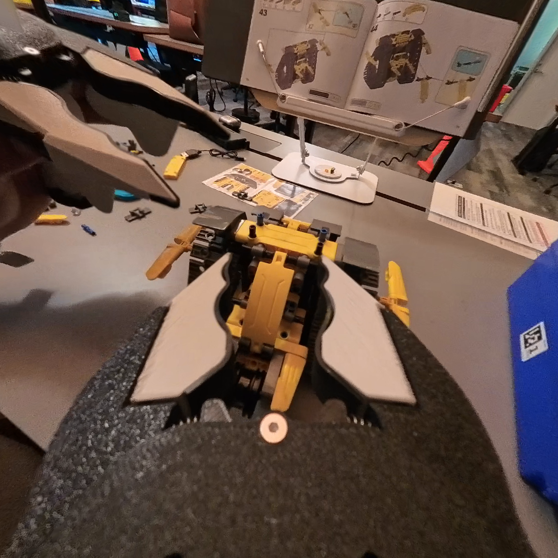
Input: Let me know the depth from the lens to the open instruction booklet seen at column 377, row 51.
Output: Roughly 33 cm.
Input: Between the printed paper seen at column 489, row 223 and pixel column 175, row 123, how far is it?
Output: Roughly 60 cm.
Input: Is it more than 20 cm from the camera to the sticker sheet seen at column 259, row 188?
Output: Yes.
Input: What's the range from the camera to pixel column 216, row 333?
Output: Roughly 8 cm.
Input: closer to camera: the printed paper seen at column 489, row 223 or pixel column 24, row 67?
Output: Pixel column 24, row 67.
